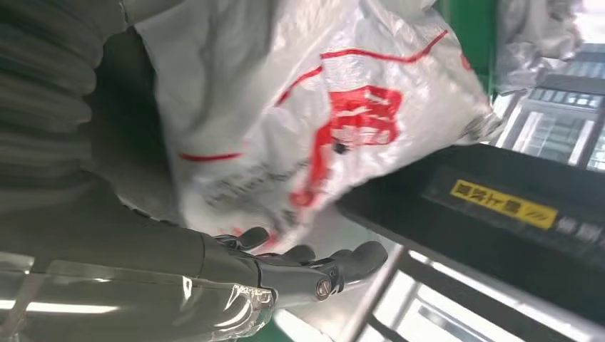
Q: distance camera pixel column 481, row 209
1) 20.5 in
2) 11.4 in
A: 2
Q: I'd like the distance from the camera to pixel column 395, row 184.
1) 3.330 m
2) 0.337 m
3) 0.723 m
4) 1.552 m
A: 2
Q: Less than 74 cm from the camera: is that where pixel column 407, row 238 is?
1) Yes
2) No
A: 1
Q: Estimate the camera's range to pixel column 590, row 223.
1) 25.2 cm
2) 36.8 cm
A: 1
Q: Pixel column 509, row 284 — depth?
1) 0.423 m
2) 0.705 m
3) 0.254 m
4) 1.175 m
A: 3
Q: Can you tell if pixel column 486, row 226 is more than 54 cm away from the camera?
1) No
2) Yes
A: 1
